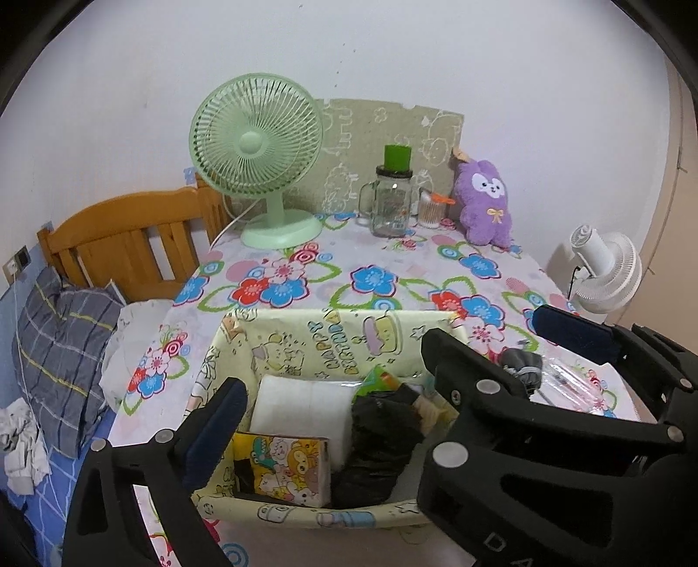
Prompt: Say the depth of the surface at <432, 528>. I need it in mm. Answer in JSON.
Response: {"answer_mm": 157}

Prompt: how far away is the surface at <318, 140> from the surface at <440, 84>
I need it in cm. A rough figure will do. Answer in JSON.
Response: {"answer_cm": 36}

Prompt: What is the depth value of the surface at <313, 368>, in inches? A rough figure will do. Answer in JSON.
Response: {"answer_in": 10}

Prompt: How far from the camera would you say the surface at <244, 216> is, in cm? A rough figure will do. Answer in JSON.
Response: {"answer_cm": 62}

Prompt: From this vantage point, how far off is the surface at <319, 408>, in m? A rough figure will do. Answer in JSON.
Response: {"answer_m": 0.20}

